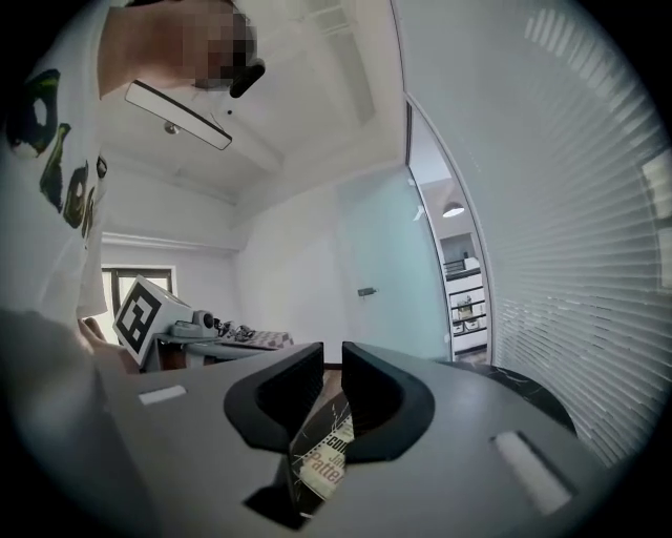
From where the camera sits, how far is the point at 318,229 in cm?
203.2

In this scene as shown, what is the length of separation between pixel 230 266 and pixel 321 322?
1.984 meters

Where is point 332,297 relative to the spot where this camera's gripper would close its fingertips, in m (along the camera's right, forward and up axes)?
(-0.040, 1.815, -0.327)

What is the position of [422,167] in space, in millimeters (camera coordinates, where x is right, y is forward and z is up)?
(1000, 1528, 1149)

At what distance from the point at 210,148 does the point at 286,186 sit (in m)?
1.283

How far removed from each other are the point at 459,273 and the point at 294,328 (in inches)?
87.84

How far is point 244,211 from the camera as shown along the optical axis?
2.529m

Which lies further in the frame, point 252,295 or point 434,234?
point 252,295

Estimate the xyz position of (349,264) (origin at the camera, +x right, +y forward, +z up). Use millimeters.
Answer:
(155, 1879, 32)

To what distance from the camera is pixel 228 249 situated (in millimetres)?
2587

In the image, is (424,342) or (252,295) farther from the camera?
(252,295)

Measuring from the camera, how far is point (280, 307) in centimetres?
215.8

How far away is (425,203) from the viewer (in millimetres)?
1616

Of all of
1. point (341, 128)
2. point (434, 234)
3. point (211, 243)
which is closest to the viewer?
point (434, 234)

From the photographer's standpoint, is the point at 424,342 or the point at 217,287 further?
the point at 217,287

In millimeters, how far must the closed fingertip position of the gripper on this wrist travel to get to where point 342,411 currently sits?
599

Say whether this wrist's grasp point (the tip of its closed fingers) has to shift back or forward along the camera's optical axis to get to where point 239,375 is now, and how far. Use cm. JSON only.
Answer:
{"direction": "back", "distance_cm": 5.2}

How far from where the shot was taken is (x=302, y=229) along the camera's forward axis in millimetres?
2106

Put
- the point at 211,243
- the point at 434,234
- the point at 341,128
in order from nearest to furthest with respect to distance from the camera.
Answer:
the point at 434,234 < the point at 341,128 < the point at 211,243

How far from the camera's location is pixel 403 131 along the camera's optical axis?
1.144 meters

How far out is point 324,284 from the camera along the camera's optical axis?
6.433ft

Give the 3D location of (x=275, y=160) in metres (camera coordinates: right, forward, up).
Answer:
(-1.020, 2.289, 1.799)

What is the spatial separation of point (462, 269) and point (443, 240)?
44.8cm

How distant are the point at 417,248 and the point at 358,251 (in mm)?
671

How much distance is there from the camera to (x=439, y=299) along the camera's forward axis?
5.049ft

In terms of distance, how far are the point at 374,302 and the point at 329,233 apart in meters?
1.000

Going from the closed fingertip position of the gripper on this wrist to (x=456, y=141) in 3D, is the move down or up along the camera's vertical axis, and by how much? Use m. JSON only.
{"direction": "up", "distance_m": 0.677}
